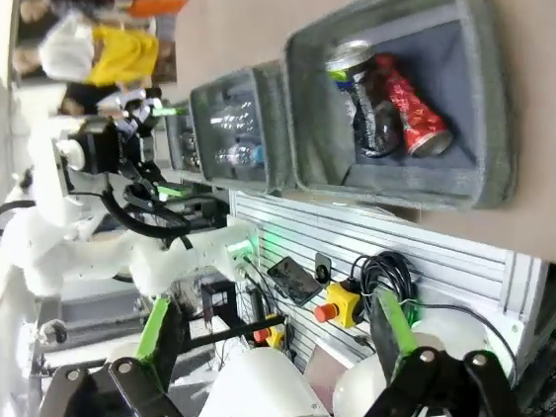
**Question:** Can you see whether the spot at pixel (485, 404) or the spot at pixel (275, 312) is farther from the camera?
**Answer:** spot at pixel (275, 312)

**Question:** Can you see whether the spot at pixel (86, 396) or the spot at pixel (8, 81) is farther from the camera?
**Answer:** spot at pixel (8, 81)

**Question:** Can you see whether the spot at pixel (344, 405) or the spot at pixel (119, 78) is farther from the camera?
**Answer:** spot at pixel (119, 78)

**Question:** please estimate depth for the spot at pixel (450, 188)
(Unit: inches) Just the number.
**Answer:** 14.2

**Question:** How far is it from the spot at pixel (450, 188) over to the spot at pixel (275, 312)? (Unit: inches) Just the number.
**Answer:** 31.8

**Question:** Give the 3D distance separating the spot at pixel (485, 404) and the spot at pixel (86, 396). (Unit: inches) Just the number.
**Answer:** 4.4

